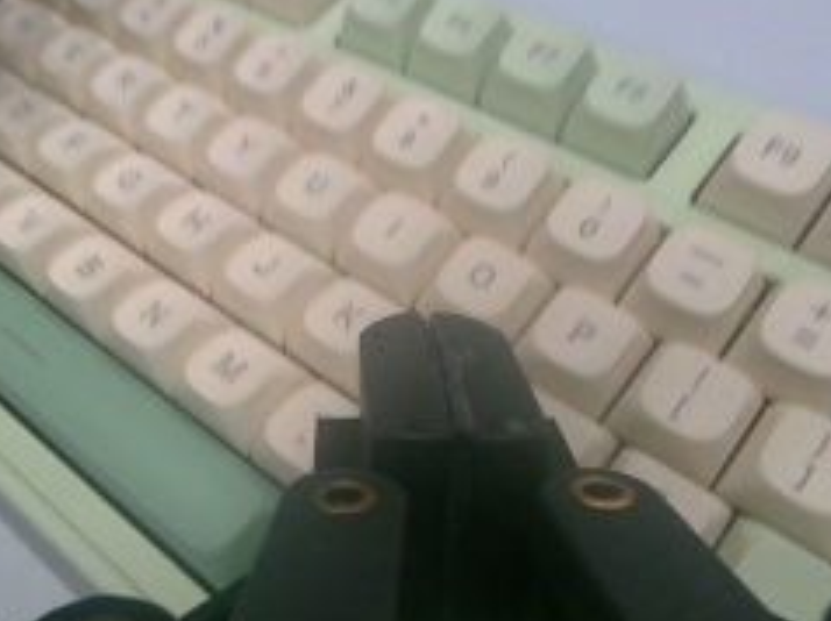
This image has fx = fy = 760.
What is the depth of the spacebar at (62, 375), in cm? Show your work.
Real span ~ 1.7 cm
Edges: (25, 421), (89, 343)
Span in pixels = sqrt((89 - 25)**2 + (421 - 343)**2) = 101 px
Distance = focal length * real span / span in pixels = 760 * 1.7 / 101 = 12.8 cm
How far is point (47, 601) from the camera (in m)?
0.139
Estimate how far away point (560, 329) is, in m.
0.121
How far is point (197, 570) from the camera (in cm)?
11.5
